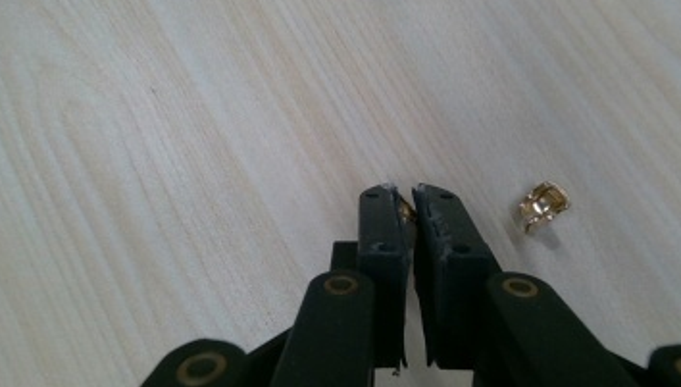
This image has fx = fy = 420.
**Question:** Give me the depth of point (351, 228). Measure in cm. Just the number.
**Answer:** 11.9

**Question:** What's the z-distance of point (199, 51) from the camera? Measure in cm. Just the number.
**Answer:** 12.5

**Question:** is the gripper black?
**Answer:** Yes, the gripper is black.

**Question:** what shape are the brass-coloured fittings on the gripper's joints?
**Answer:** They're round, like small rings.

**Question:** What is the distance between the camera and the pale wooden tabletop at (197, 101)? Measure in cm. Just the number.
**Answer:** 12.4

**Question:** For this image, determine the depth of point (97, 285). Measure in cm. Just the number.
**Answer:** 12.4

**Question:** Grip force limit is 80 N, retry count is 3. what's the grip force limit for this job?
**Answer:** The grip force limit is 80 N.

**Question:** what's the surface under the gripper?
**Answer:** A pale wood-grain surface

